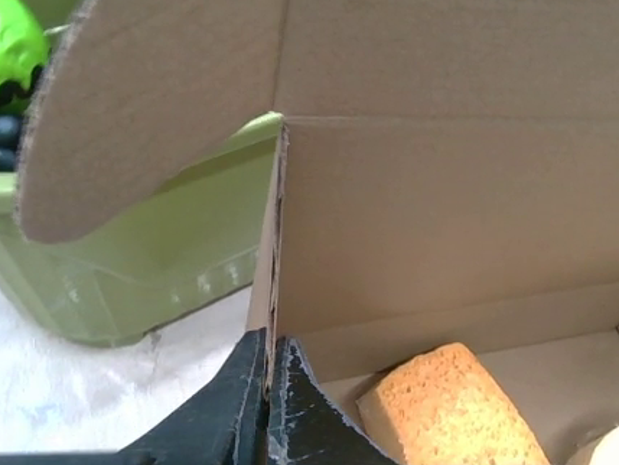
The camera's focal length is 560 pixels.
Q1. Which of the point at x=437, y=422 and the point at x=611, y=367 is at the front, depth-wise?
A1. The point at x=437, y=422

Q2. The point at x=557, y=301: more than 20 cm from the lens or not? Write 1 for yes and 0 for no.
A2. 1

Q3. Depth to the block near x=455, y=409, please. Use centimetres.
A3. 28.5 cm

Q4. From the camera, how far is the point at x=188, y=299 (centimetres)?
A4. 31.5 cm

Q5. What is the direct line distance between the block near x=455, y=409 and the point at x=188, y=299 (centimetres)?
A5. 15.5 cm

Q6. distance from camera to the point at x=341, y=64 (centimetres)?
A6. 10.9 cm

